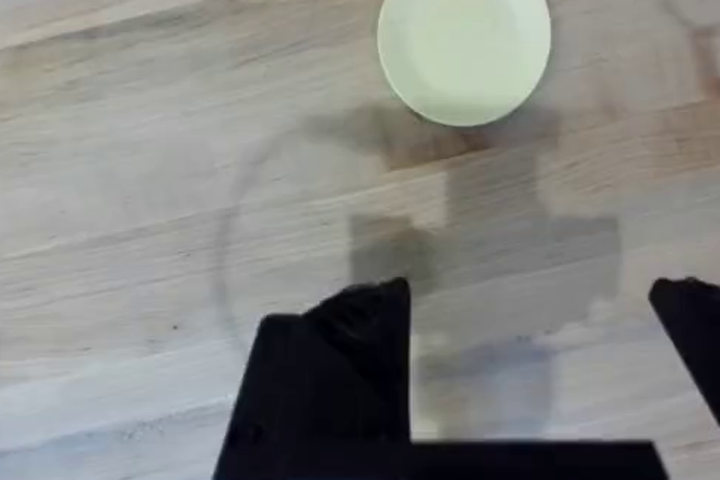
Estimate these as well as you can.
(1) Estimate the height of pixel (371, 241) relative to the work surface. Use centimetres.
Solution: Measured up from the work surface, pixel (371, 241) is at 0.0 centimeters.
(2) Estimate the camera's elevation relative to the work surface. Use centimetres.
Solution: The lens's height over the work surface is 37.9 centimeters.
